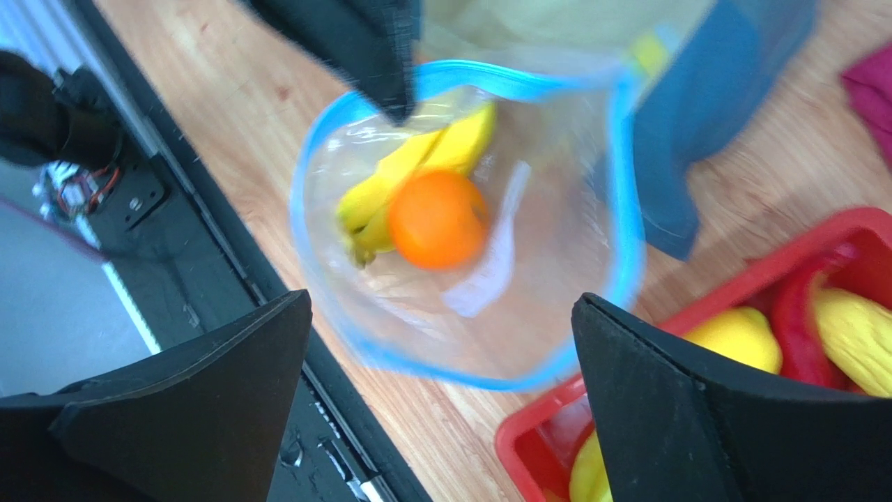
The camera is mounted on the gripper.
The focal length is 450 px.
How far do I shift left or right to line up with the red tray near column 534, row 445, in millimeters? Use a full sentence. In the left-right direction, the red tray near column 534, row 445 is displaced from the claw by 75 mm to the right.
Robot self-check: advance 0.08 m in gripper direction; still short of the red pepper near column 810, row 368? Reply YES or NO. NO
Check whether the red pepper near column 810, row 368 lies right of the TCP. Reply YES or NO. YES
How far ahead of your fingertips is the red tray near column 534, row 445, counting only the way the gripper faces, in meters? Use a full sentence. Looking down the gripper's axis, the fingertips are behind the red tray near column 534, row 445 by 0.024 m.
